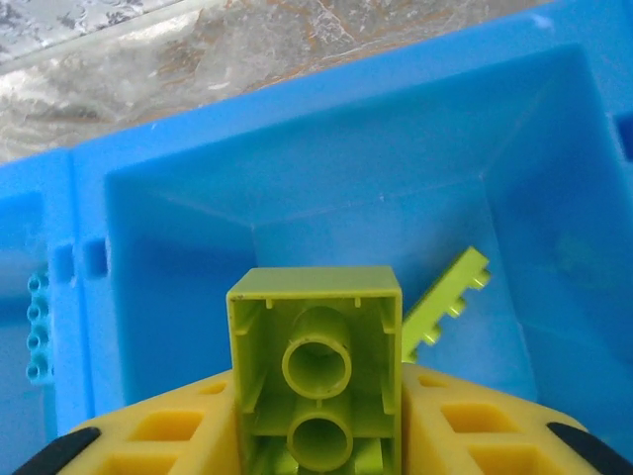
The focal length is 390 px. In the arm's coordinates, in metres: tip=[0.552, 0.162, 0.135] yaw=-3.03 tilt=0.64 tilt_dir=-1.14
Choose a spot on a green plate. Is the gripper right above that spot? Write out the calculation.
Green plate: at (445, 297)
Spot straight below the gripper: (322, 384)
Gap right in the image ≈ 0.036 m
Gap up in the image ≈ 0.020 m
Image right, in the arm's axes = (cos(yaw), sin(yaw)) = (cos(-3.03), sin(-3.03)) = (-0.994, -0.111)
Image up, in the arm's axes = (-sin(yaw), cos(yaw)) = (0.111, -0.994)
Move = gap right · image right + gap up · image up = 0.036 · (-0.994, -0.111) + 0.020 · (0.111, -0.994) = (-0.034, -0.024) m
Target = tip + move = (0.552, 0.162) + (-0.034, -0.024) = (0.518, 0.138) m
Length of the move = √((-0.034)² + (-0.024)²) = 0.042 m
Lined up (within 0.02 m)? 0.042 ≥ 0.02, so no
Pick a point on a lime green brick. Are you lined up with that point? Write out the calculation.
Lime green brick: at (317, 376)
Spot straight below the gripper: (322, 384)
Gap right in the image ≈ 0.004 m
Gap up in the image ≈ 0.005 m
Image right, in the arm's axes = (cos(yaw), sin(yaw)) = (cos(-3.03), sin(-3.03)) = (-0.994, -0.111)
Image up, in the arm's axes = (-sin(yaw), cos(yaw)) = (0.111, -0.994)
Move = gap right · image right + gap up · image up = 0.004 · (-0.994, -0.111) + 0.005 · (0.111, -0.994) = (-0.003, -0.005) m
Target = tip + move = (0.552, 0.162) + (-0.003, -0.005) = (0.549, 0.157) m
Length of the move = √((-0.003)² + (-0.005)²) = 0.006 m
Lined up (within 0.02 m)? 0.006 < 0.02, so yes
